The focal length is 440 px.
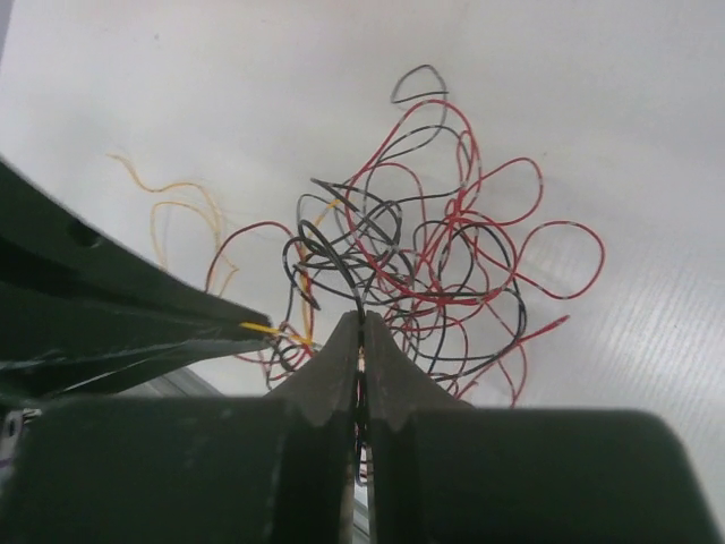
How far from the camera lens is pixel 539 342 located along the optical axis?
0.260 meters

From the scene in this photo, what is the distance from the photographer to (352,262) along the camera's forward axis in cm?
31.8

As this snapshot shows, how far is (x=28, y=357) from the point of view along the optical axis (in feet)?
0.348

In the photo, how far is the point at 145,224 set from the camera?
0.421m

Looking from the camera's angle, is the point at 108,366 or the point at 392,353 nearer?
the point at 392,353

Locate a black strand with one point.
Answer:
(339, 272)

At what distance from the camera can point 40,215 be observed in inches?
4.51

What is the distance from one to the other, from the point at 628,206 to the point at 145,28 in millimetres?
457

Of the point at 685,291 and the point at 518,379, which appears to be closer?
the point at 685,291

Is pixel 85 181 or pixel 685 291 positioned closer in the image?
pixel 685 291

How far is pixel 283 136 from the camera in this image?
349mm

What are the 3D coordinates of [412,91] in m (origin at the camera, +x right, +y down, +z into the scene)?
(0.034, -0.128, 0.302)

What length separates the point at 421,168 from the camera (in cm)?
29.7

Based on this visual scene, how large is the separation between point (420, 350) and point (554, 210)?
0.120 metres

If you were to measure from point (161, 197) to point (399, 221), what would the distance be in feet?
0.798

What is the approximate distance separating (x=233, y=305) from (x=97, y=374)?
0.051 metres

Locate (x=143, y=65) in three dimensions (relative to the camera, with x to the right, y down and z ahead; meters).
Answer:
(-0.217, -0.210, 0.431)

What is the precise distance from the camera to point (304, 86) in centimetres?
34.2
